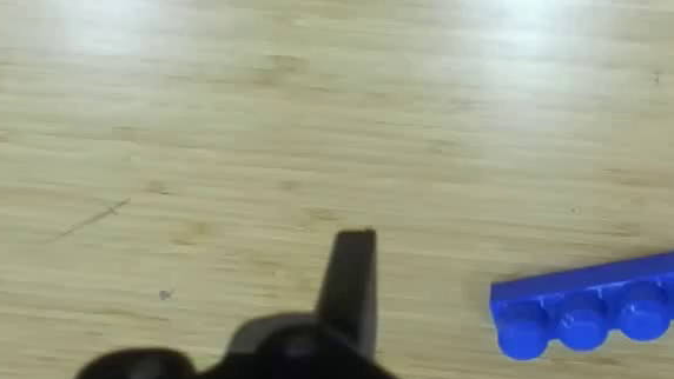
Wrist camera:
Operator: what depth is the blue block at pixel 610,298 at
Measure in cm.
Robot: 43.9
Operator: Tell me how far into the scene the spot at 236,158 sits, measured from the camera. Measure in cm.
Robot: 47.1
Operator: How much distance separates the camera from the spot at 177,114 (cm)?
Robot: 46.6
